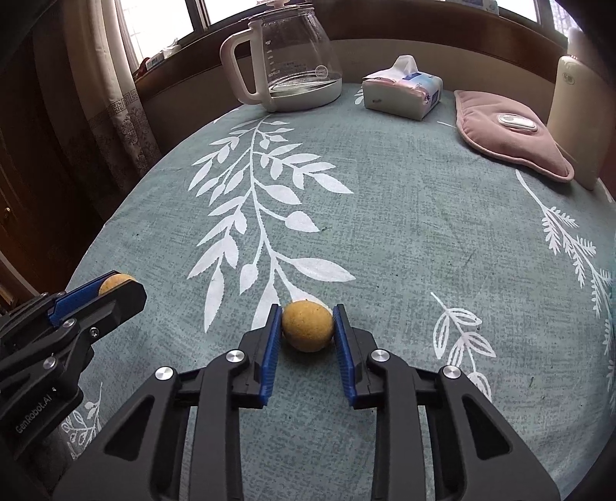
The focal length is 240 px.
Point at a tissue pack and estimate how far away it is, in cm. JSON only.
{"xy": [403, 91], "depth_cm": 23.9}
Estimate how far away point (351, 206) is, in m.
0.179
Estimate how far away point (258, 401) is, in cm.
6.5
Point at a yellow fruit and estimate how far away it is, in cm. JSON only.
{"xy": [307, 322], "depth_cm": 10.9}
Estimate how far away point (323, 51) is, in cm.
28.5
